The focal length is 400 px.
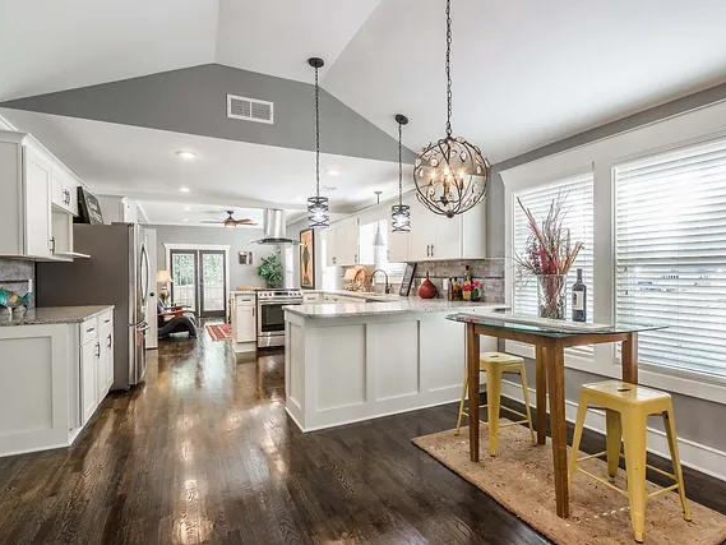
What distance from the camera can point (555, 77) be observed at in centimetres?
285

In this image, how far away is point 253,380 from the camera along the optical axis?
4.68 meters

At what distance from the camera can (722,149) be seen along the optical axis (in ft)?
7.80

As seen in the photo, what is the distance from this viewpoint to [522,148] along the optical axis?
12.6 ft

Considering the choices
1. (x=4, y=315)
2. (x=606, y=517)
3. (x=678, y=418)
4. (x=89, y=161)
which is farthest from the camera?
(x=89, y=161)

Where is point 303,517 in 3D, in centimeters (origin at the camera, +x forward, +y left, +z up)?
(206, 30, -124)

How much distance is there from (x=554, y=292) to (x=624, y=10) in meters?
1.60

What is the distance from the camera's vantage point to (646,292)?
9.27ft

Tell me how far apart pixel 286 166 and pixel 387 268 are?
2.44 meters

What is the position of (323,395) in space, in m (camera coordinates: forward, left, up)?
(3.27, 0.32, -0.98)

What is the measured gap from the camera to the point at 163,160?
4.33 m

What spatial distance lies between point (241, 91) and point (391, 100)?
1363mm

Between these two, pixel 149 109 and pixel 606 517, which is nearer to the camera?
pixel 606 517

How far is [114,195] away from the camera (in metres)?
5.80

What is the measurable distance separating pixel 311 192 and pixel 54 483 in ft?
14.4

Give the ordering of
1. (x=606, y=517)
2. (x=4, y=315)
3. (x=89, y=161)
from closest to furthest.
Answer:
(x=606, y=517) → (x=4, y=315) → (x=89, y=161)

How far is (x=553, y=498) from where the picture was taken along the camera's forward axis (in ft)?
7.09

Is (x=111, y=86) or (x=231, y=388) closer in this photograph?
(x=111, y=86)

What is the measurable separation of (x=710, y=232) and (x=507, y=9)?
1863 mm

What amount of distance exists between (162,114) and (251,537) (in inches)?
127

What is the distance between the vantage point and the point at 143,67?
129 inches

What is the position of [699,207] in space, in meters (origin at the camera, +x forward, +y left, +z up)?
(2.49, -2.12, 0.41)

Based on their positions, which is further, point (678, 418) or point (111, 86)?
point (111, 86)
